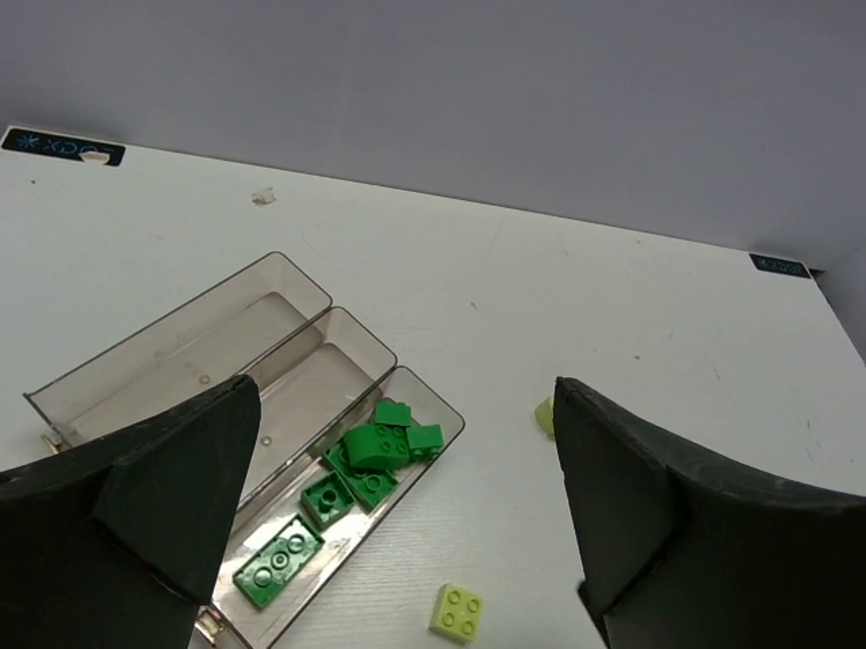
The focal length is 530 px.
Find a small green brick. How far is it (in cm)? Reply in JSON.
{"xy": [455, 618], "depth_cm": 39.7}
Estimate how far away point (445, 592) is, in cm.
40.7
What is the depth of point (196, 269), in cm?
52.5
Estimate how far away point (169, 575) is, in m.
0.10
